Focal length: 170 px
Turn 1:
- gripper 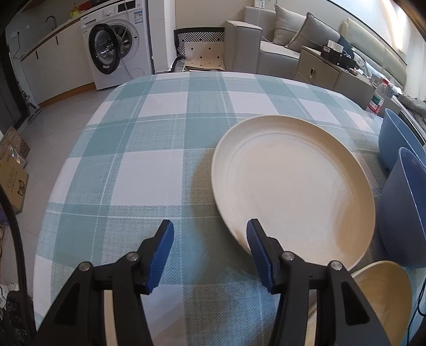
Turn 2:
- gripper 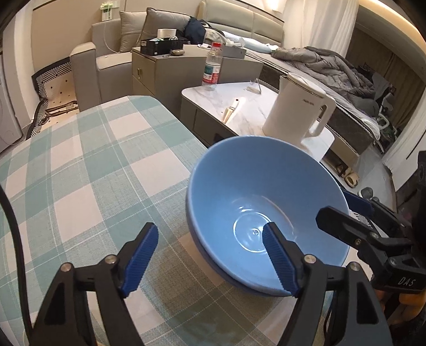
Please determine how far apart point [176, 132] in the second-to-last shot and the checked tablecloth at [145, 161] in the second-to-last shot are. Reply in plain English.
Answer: Looks like 5.9 centimetres.
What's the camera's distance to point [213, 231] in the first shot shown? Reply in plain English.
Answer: About 14.3 centimetres from the camera.
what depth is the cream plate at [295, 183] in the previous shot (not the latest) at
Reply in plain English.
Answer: Somewhere near 17.3 centimetres.
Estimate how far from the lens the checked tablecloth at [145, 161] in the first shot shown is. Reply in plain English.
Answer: Looks like 18.7 centimetres.
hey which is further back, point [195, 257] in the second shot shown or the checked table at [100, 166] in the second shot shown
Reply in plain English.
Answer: It would be the checked table at [100, 166] in the second shot shown.
